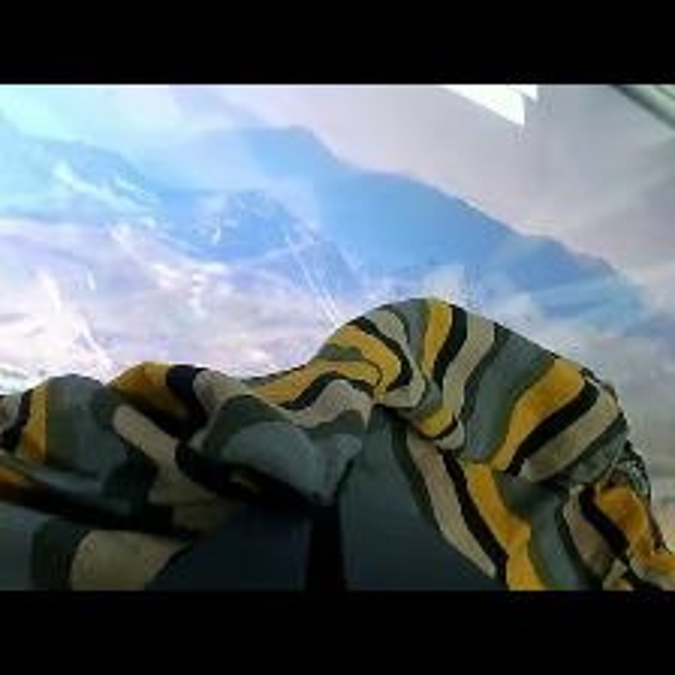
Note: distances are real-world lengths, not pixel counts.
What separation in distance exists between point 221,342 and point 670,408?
0.46 metres

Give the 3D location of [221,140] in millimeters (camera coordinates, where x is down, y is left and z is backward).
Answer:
(-135, 59, -462)

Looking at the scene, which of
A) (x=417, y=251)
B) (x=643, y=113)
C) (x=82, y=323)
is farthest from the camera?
(x=643, y=113)

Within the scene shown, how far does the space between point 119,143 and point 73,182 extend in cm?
4.0

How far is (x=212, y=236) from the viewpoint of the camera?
1.447ft

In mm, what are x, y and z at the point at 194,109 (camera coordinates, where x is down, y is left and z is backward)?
(-152, 76, -456)

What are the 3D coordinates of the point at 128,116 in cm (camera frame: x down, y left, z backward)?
(-14.0, 11.1, -42.9)

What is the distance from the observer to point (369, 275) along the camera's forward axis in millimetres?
505

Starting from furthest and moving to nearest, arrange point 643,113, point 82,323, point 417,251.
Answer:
point 643,113, point 417,251, point 82,323

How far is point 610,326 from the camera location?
2.145 ft

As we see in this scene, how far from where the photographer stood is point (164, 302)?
41.4 cm

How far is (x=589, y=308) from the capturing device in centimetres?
64.3

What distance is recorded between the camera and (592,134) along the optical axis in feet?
2.31

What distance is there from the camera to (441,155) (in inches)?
22.58

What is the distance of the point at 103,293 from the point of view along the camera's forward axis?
0.40 metres

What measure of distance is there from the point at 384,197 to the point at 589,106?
12.28 inches

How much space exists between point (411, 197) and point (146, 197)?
0.21 metres

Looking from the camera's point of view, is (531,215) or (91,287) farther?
(531,215)

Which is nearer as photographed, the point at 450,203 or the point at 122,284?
the point at 122,284

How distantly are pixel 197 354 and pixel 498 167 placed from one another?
1.091ft

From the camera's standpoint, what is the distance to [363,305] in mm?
496

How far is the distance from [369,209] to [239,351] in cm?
15.6

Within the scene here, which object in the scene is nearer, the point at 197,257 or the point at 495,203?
the point at 197,257
